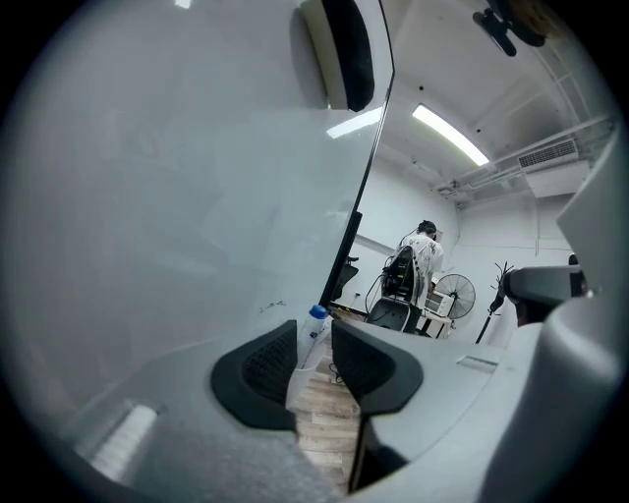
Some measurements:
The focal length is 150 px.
What is the depth value of the point at (343, 265)? Round it. Answer: About 34 centimeters.
What is the depth value of the point at (372, 139)? Round it. Answer: About 29 centimeters.
What is the depth value of the point at (337, 129)? Round it. Answer: About 15 centimeters.
What is the depth value of the point at (214, 321)? Round it. Answer: About 9 centimeters.
What is the depth value of the point at (293, 301)? Round it. Answer: About 21 centimeters.
